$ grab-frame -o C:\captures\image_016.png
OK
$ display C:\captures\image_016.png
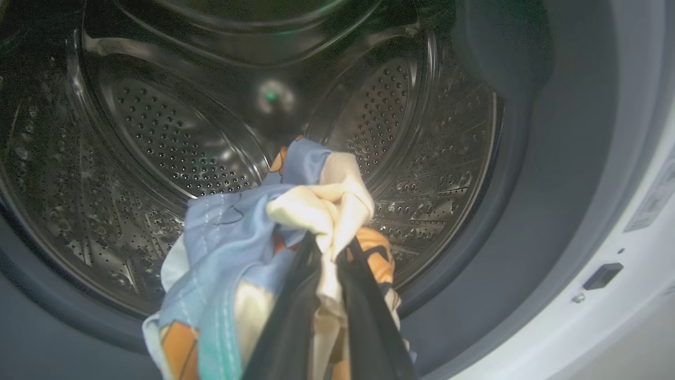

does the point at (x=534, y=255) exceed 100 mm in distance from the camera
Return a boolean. True
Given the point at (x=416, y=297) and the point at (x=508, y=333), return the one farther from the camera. The point at (x=416, y=297)
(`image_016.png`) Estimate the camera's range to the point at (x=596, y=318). 164 mm
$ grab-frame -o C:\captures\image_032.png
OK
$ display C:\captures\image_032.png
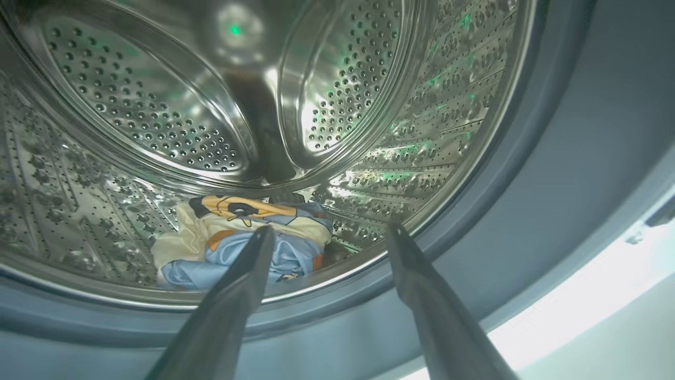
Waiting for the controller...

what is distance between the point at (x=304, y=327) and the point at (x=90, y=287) 149 mm
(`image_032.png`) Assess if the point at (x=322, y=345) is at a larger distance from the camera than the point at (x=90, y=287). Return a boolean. True
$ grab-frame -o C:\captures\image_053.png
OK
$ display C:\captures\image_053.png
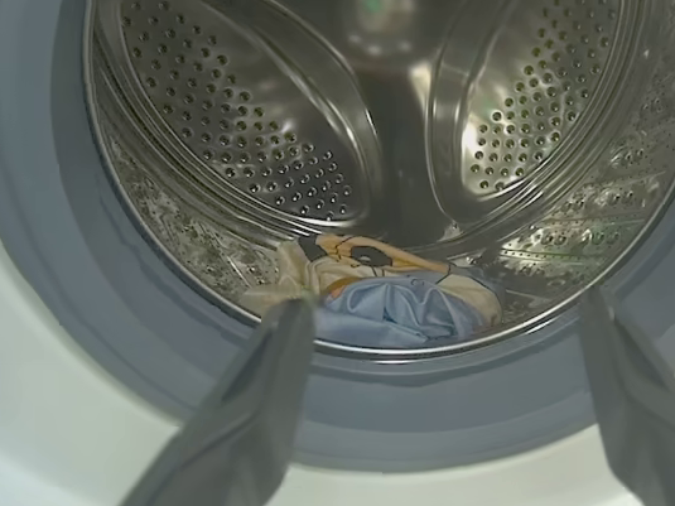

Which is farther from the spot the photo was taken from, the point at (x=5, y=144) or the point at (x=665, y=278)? The point at (x=665, y=278)
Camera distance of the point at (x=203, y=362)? 288 mm
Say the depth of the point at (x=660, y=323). 283 mm
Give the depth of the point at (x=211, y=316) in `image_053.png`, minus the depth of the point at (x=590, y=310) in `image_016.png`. 171 mm
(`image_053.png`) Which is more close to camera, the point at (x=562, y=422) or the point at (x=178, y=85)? The point at (x=562, y=422)
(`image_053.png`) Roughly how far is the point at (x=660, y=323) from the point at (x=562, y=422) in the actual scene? 72 mm
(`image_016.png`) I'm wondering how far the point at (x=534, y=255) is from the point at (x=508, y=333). 56 mm
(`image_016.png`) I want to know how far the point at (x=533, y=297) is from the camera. 150 mm
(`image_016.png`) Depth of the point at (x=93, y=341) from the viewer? 157 mm
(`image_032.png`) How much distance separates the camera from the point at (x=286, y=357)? 195 mm
